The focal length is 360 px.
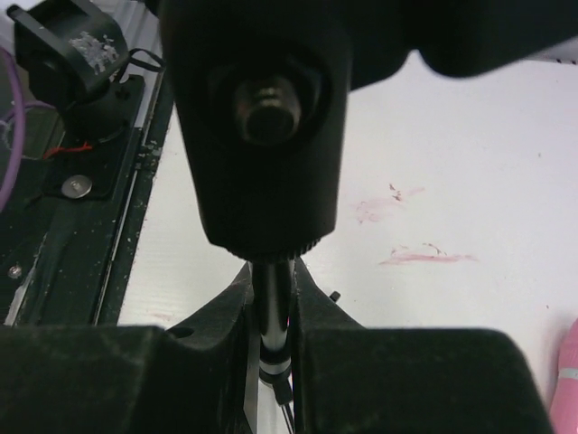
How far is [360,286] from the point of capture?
36.0 cm

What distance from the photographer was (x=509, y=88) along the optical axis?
562 millimetres

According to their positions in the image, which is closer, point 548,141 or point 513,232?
point 513,232

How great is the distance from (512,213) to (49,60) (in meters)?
0.514

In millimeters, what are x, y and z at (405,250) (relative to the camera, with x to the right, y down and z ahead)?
(124, 34, 387)

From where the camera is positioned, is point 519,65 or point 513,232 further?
point 519,65

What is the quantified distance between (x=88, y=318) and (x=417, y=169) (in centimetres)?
40.0

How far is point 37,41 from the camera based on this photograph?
0.294 meters

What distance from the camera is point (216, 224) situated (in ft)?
0.256

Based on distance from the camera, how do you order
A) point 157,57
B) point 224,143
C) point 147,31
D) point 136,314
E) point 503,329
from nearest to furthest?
1. point 224,143
2. point 136,314
3. point 503,329
4. point 157,57
5. point 147,31

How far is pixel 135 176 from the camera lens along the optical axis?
40.5cm

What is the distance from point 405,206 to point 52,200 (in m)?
0.388

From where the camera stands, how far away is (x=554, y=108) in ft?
1.793

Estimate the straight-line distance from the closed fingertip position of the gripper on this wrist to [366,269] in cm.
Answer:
23.8

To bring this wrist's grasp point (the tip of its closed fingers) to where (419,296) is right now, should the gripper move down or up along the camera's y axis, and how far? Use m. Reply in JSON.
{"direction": "down", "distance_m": 0.059}

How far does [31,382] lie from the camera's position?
31 millimetres

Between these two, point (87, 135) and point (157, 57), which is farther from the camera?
point (157, 57)

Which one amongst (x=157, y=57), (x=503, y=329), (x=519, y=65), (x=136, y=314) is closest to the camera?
(x=136, y=314)

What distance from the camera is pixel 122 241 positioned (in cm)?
36.1

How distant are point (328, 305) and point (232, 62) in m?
0.064

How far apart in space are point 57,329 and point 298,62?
0.048m

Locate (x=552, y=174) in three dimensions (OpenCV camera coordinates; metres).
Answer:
(0.352, -0.061, 0.472)

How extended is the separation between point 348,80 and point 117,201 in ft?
1.236

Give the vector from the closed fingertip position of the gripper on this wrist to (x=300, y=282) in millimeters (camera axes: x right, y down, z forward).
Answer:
(9, 0, -37)

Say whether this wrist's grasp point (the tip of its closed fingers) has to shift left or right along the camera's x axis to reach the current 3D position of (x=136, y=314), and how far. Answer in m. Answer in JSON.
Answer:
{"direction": "left", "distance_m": 0.135}

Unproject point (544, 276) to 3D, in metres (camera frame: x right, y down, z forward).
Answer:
(0.280, 0.063, 0.388)

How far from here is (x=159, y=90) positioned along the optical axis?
480 millimetres
